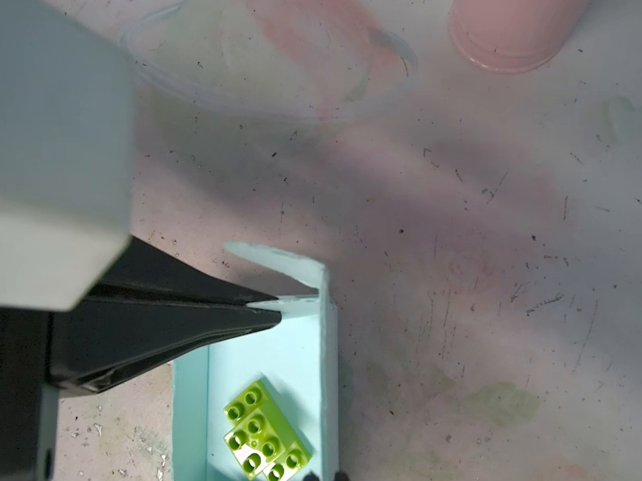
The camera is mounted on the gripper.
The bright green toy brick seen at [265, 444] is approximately 4.1 cm in width.
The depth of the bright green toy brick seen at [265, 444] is 24.1 cm.
